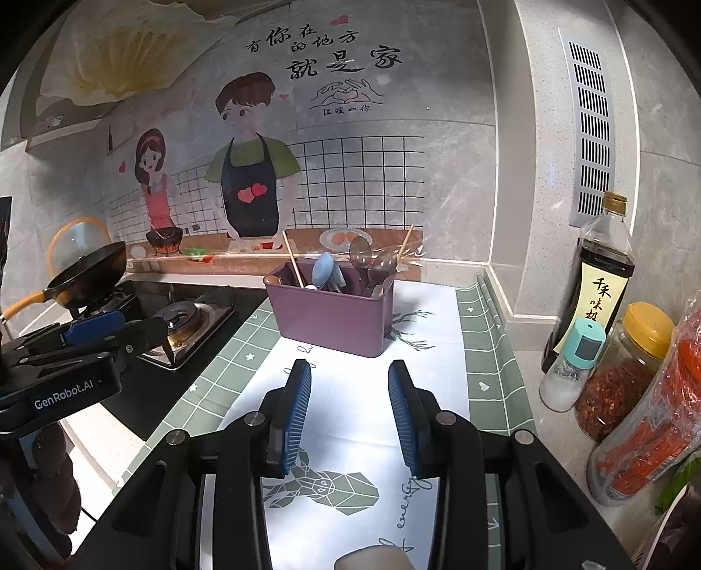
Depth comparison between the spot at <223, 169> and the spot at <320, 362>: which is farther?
The spot at <223, 169>.
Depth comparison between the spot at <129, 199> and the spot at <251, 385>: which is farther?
The spot at <129, 199>.
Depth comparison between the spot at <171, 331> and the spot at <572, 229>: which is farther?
The spot at <171, 331>.
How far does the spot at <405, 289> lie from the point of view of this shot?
556 millimeters.
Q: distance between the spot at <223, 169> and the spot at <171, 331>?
407 millimeters.
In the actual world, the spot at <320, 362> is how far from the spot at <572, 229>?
414 millimeters.
